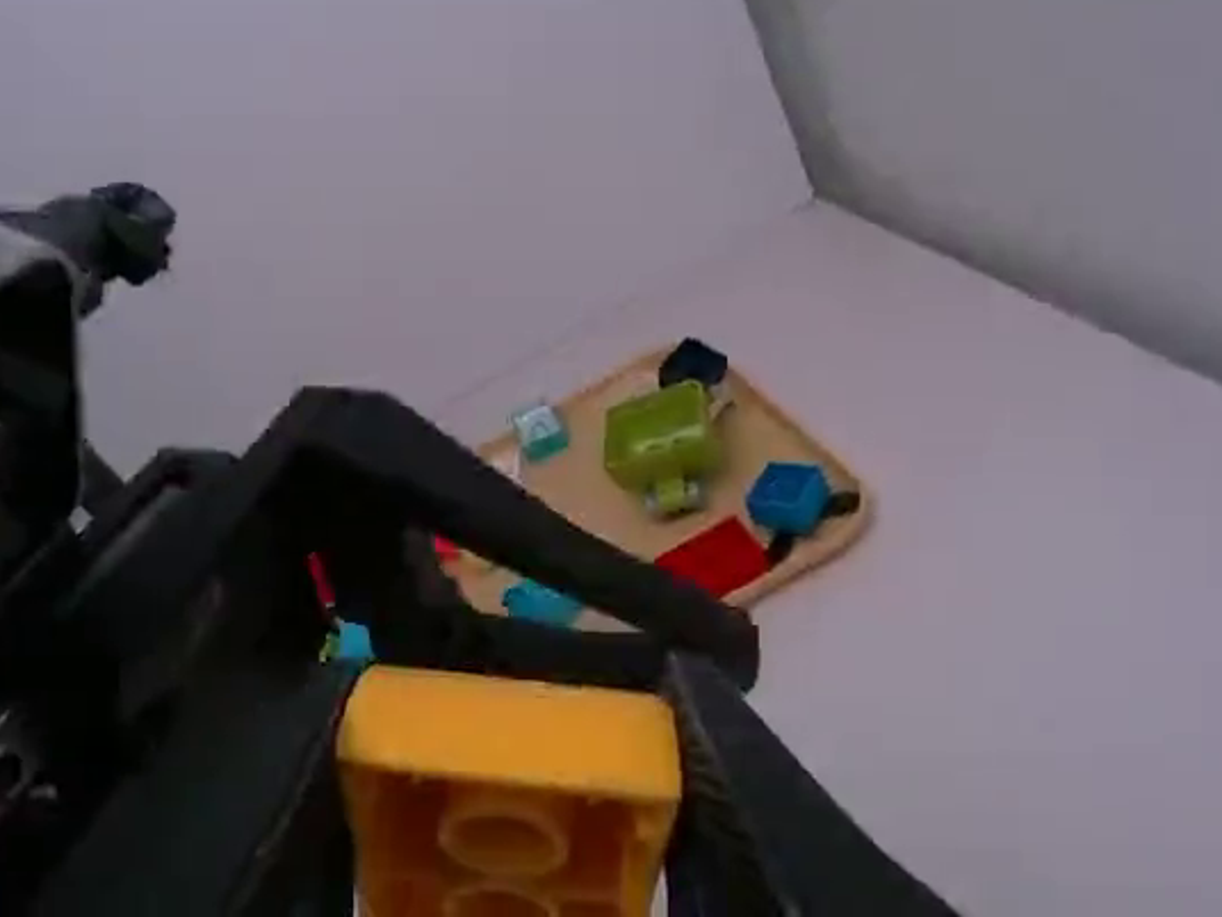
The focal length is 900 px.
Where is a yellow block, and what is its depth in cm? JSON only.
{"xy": [504, 797], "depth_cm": 7.7}
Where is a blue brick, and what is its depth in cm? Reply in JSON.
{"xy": [789, 493], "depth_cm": 46.5}
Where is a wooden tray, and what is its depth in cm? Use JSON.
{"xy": [760, 432], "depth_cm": 55.8}
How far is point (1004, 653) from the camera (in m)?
0.37
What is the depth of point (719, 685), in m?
0.08
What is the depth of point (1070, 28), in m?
0.44
